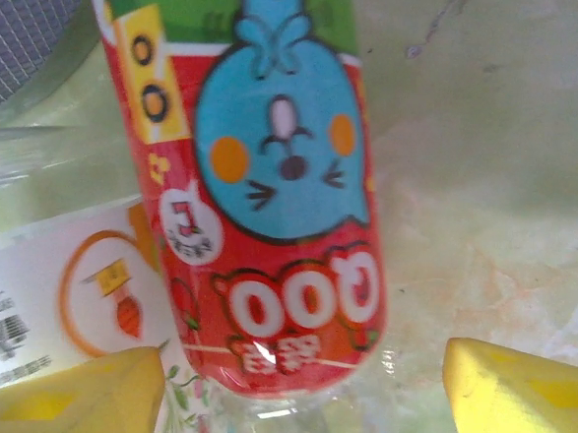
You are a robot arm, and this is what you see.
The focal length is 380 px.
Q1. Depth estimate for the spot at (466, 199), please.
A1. Roughly 13.1 centimeters

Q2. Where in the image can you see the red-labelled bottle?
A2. (273, 201)

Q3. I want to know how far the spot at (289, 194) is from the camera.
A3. Roughly 8.2 centimeters

